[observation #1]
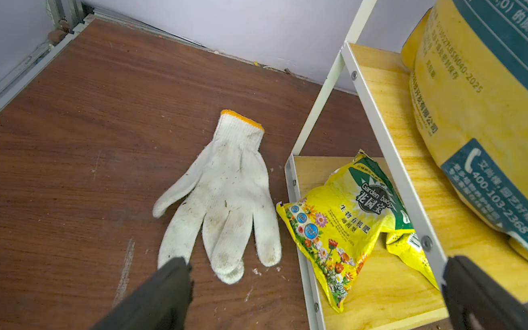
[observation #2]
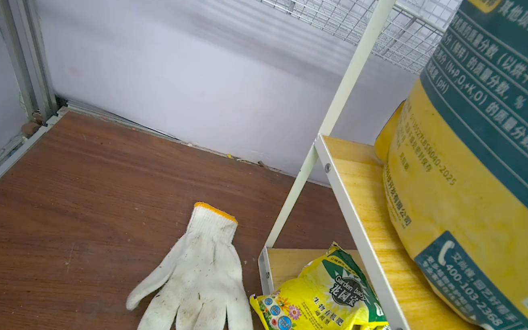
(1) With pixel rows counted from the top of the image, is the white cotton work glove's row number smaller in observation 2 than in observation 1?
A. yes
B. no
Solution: B.
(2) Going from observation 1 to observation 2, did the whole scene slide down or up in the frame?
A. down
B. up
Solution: A.
